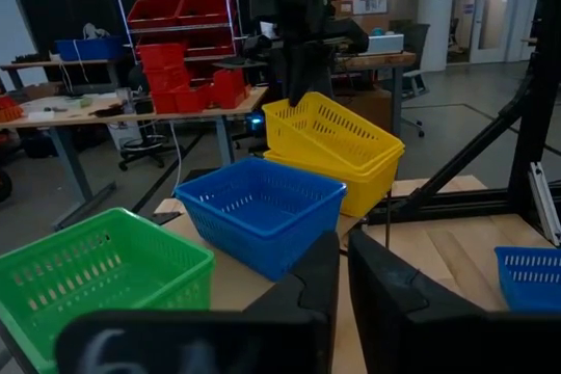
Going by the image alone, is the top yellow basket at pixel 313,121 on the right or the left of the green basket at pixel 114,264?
right
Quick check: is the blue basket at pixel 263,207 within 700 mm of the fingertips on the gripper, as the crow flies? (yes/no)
yes
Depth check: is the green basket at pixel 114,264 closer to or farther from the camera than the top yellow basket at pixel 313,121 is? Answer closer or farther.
closer
